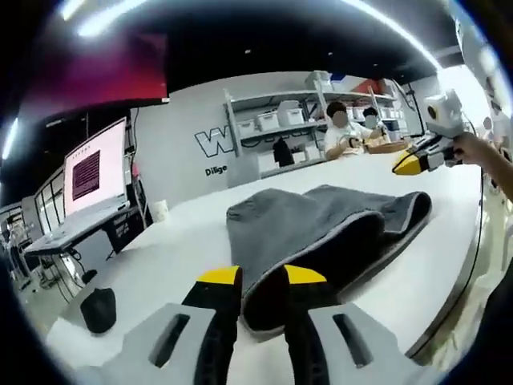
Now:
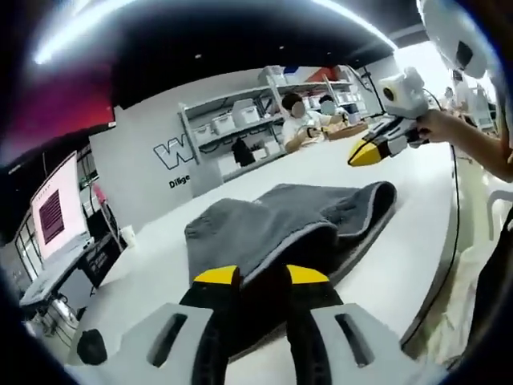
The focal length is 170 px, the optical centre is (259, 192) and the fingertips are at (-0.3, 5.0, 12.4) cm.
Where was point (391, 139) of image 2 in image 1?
[431, 154]
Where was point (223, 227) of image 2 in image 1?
[268, 213]
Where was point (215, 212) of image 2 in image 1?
[261, 199]
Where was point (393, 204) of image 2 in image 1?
[428, 215]
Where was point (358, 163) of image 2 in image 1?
[401, 172]
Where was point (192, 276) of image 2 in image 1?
[234, 253]
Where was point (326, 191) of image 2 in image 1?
[369, 195]
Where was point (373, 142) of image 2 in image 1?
[416, 155]
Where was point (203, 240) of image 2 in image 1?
[246, 223]
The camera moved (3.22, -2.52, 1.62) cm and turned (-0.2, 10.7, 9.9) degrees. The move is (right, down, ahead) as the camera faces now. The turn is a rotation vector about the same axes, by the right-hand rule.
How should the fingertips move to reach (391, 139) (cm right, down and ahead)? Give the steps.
Same point in image 1: (431, 154)
Lens distortion: too large to triangulate
Depth ≈ 18.3 cm
Right of the camera ≈ 19.2 cm
Down from the camera ≈ -7.7 cm
From the fingertips = (right, down, depth) - fingertips = (19.2, -7.7, 18.3) - (-0.3, 5.0, 12.4) = (19.5, -12.7, 5.9) cm
Would the fingertips close on that exact spot? no
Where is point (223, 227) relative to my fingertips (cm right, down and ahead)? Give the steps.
Same point in image 1: (268, 213)
Lens distortion: too large to triangulate
Depth ≈ 31.4 cm
Right of the camera ≈ -6.9 cm
Down from the camera ≈ 6.6 cm
From the fingertips = (right, down, depth) - fingertips = (-6.9, 6.6, 31.4) - (-0.3, 5.0, 12.4) = (-6.6, 1.6, 19.0) cm
Would the fingertips close on that exact spot? no
